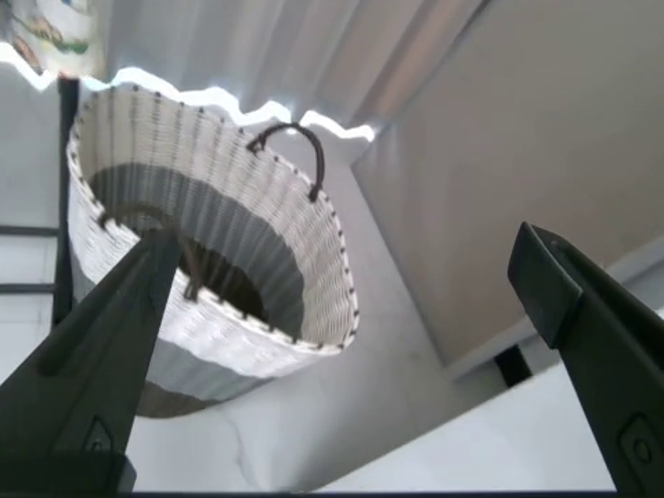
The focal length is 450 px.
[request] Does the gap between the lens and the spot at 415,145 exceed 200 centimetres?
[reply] no
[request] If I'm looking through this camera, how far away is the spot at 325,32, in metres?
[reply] Looks like 1.398 metres.
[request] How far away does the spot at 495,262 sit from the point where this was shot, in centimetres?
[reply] Somewhere near 115.0 centimetres.
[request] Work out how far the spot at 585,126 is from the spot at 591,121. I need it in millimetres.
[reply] Just about 15 millimetres.
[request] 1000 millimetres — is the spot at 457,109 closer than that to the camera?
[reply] no
